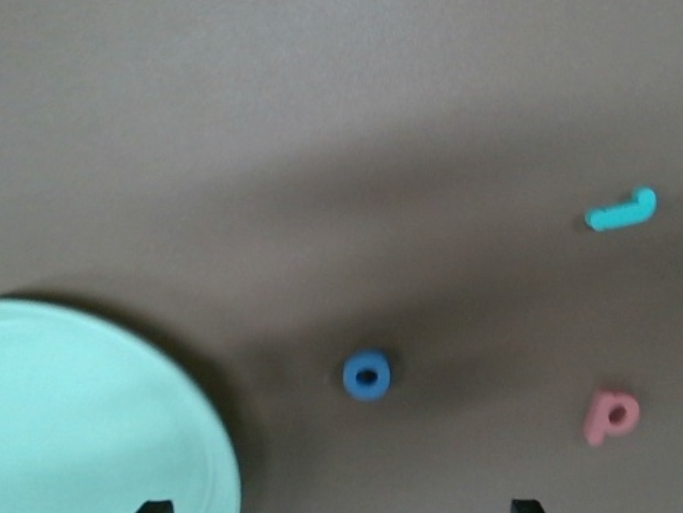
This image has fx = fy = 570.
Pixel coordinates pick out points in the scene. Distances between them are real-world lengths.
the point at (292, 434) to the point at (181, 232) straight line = 12cm.
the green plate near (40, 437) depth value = 29cm.
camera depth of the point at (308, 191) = 27cm.
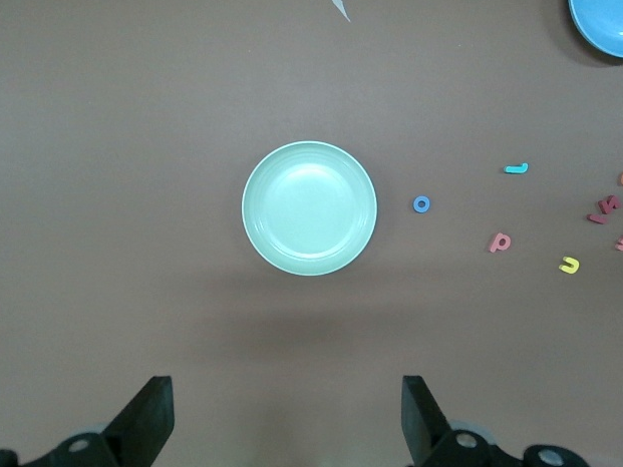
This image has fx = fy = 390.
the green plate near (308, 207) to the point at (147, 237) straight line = 25cm.
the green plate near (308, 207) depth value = 58cm.
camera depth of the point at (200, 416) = 64cm.
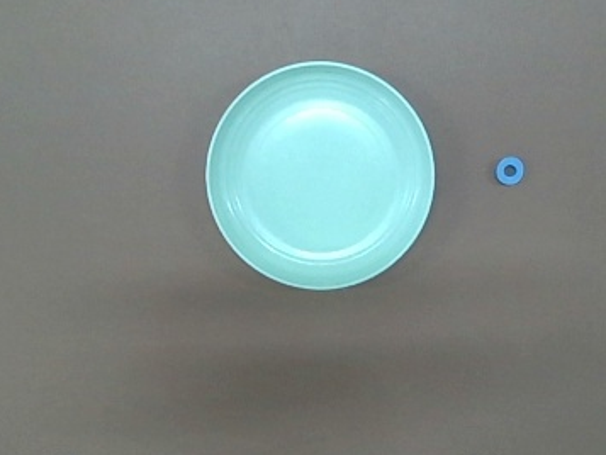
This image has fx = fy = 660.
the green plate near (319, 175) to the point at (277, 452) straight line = 27cm.
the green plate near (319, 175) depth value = 58cm.
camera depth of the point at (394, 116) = 56cm.
